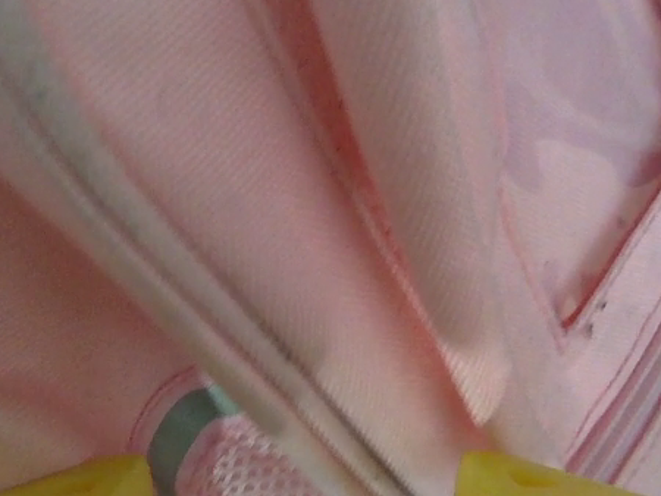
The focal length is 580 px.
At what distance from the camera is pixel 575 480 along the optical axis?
79 mm

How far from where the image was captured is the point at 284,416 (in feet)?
0.307

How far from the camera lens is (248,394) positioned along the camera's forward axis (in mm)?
91

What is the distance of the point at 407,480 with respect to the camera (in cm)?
10.4

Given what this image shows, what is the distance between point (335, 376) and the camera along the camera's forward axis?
0.095 meters

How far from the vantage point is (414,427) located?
105mm

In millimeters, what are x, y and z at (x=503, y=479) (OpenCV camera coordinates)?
(24, 32, 80)

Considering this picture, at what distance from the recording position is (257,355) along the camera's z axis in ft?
0.295

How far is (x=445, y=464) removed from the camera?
0.109 meters

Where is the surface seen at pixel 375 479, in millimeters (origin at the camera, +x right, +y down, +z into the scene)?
(8, 41, 102)

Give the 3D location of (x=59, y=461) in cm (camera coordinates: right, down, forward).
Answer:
(-4.3, 3.4, 8.8)

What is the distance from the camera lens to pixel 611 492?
0.248 ft
